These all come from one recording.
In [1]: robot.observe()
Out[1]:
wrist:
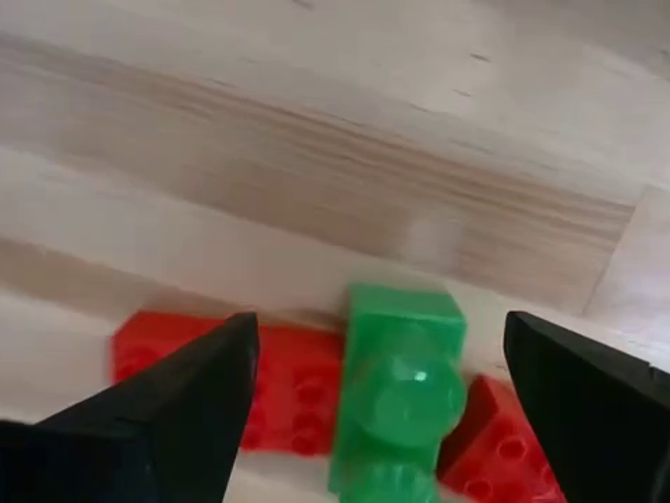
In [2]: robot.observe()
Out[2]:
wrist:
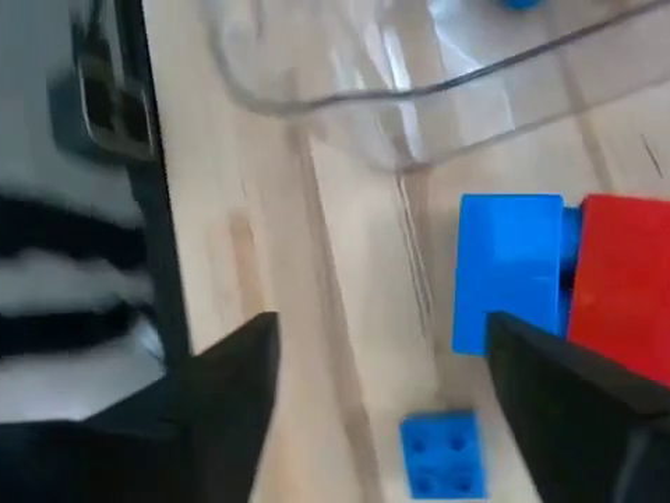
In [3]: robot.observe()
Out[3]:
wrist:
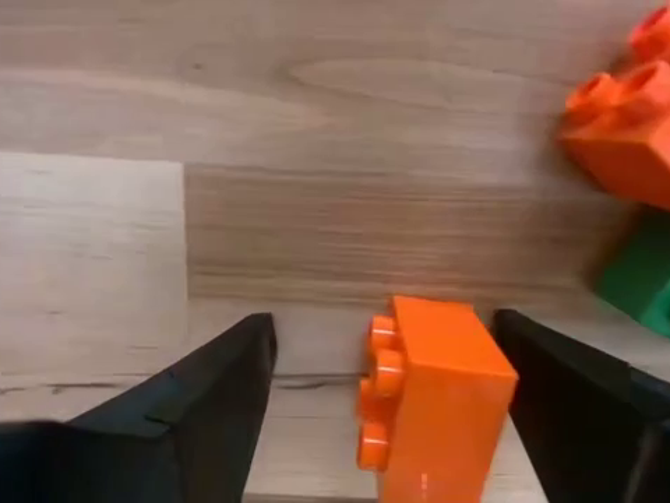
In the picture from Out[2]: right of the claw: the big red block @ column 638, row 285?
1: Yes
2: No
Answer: 1
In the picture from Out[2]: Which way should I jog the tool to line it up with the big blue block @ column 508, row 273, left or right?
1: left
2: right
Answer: 2
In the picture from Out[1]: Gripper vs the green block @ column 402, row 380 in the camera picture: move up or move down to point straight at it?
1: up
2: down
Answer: 2
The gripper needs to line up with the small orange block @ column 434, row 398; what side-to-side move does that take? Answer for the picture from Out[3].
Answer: right: 0.2 inches
